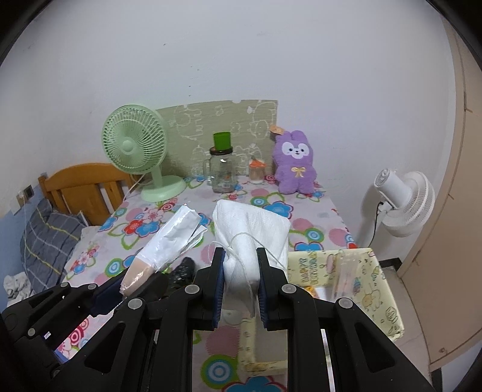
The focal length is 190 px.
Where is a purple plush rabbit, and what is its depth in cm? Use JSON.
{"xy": [295, 166], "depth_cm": 54.1}
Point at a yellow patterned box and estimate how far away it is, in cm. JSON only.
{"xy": [361, 277], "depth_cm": 23.1}
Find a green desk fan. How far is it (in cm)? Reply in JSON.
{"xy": [136, 150], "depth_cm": 43.0}
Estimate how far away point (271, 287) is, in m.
0.08
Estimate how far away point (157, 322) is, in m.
0.06
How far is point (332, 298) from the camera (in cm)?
22.6
